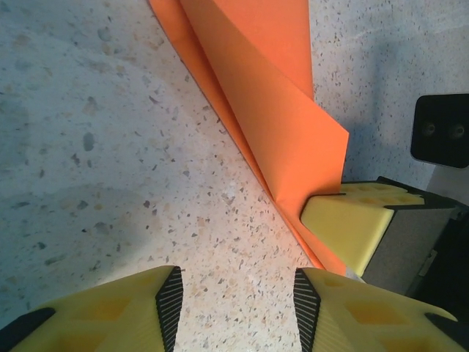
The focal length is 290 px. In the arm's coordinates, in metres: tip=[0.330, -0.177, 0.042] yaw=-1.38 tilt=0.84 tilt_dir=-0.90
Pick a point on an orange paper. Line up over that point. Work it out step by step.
Orange paper: at (245, 49)
Where the gripper would land: (182, 251)
Error right in the picture ≈ 0.018 m
Error up in the picture ≈ 0.080 m
Picture right, in the arm's axes = (cos(yaw), sin(yaw)) = (cos(-1.38), sin(-1.38)) = (0.190, -0.982)
Picture up, in the arm's axes = (-sin(yaw), cos(yaw)) = (0.982, 0.190)
Move = error right × picture right + error up × picture up = 0.018 × (0.190, -0.982) + 0.080 × (0.982, 0.190) = (0.082, -0.002) m
Goal = tip + move = (0.330, -0.177) + (0.082, -0.002) = (0.412, -0.179) m
Length of the move = √(0.082² + (-0.002)²) = 0.082 m
Already lined up (within 0.02 m)? 0.082 ≥ 0.02, so no
